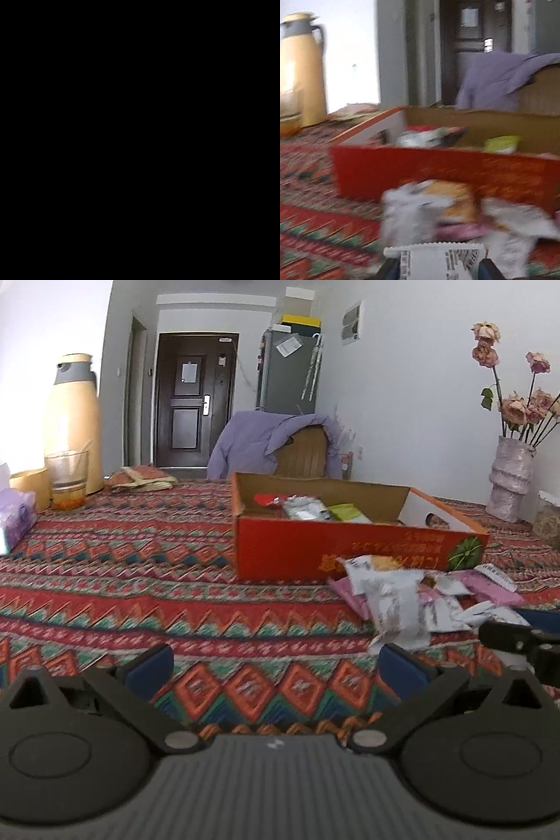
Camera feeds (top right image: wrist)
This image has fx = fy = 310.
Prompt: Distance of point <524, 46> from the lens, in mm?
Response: Roughly 4458 mm from the viewpoint.

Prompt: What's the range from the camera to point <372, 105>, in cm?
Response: Maybe 85.5 cm.

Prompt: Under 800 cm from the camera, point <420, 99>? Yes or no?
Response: Yes

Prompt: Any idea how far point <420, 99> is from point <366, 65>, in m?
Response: ~1.443 m

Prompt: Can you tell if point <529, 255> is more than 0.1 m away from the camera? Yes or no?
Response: Yes

